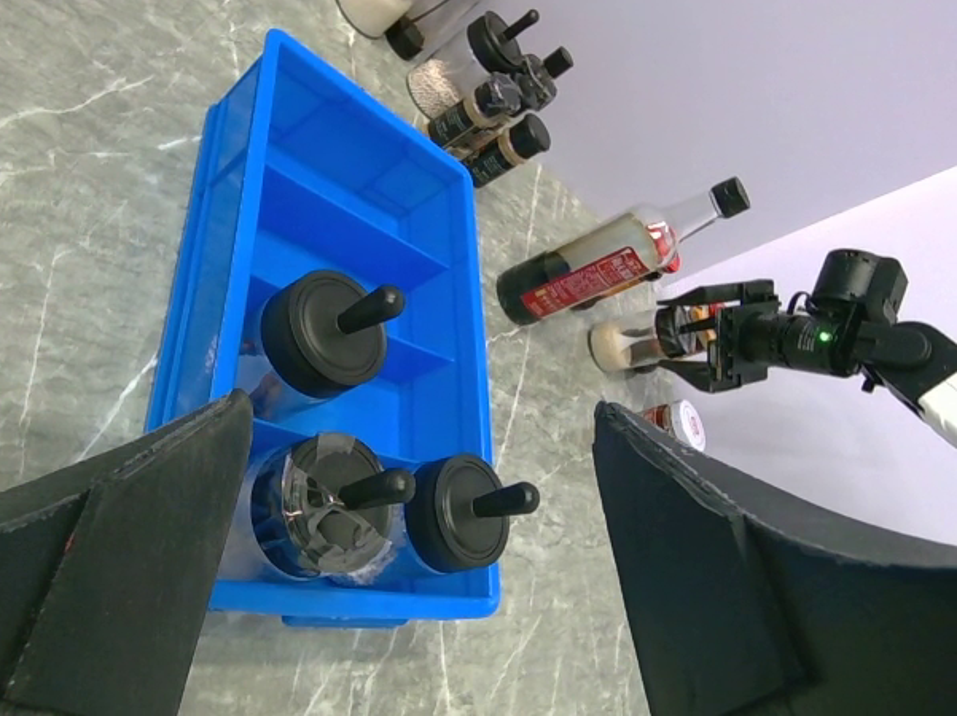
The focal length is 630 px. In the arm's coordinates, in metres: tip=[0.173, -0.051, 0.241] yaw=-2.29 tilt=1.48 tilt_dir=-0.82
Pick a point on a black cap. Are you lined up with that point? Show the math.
Black cap: at (322, 325)
Spot straight below the gripper: (49, 550)
Gap right in the image: about 0.051 m
Gap up in the image: about 0.099 m
Image right, in the arm's axes = (cos(yaw), sin(yaw)) = (cos(-2.29), sin(-2.29)) = (-0.659, -0.752)
Image up, in the arm's axes = (-sin(yaw), cos(yaw)) = (0.752, -0.659)
Move = gap right * image right + gap up * image up = 0.051 * (-0.659, -0.752) + 0.099 * (0.752, -0.659) = (0.041, -0.104) m
Goal = tip + move = (0.173, -0.051) + (0.041, -0.104) = (0.214, -0.155) m
Distance to move = sqrt(0.041^2 + (-0.104)^2) = 0.112 m
Lined up (within 0.02 m)? 0.112 >= 0.02, so no
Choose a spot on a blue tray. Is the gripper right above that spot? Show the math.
Blue tray: at (273, 207)
Spot straight below the gripper: (49, 550)
Gap right in the image: about 0.057 m
Gap up in the image: about 0.235 m
Image right, in the arm's axes = (cos(yaw), sin(yaw)) = (cos(-2.29), sin(-2.29)) = (-0.659, -0.752)
Image up, in the arm's axes = (-sin(yaw), cos(yaw)) = (0.752, -0.659)
Move = gap right * image right + gap up * image up = 0.057 * (-0.659, -0.752) + 0.235 * (0.752, -0.659) = (0.139, -0.198) m
Goal = tip + move = (0.173, -0.051) + (0.139, -0.198) = (0.312, -0.249) m
Distance to move = sqrt(0.139^2 + (-0.198)^2) = 0.242 m
Lined up (within 0.02 m)? 0.242 >= 0.02, so no
